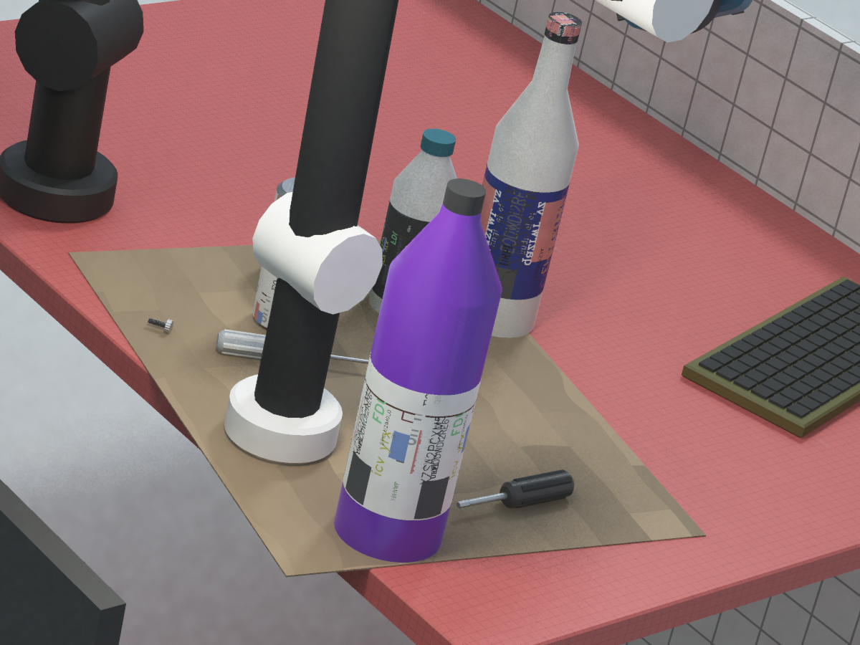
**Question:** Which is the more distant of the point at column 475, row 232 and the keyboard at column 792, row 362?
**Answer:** the keyboard at column 792, row 362

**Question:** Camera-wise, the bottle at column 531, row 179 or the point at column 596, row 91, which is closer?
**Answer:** the bottle at column 531, row 179

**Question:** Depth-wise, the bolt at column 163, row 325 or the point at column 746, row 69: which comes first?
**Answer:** the bolt at column 163, row 325

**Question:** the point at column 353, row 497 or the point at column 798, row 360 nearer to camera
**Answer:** the point at column 353, row 497

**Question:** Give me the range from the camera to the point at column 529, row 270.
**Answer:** roughly 2.66 m

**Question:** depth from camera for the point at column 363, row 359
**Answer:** roughly 2.58 m

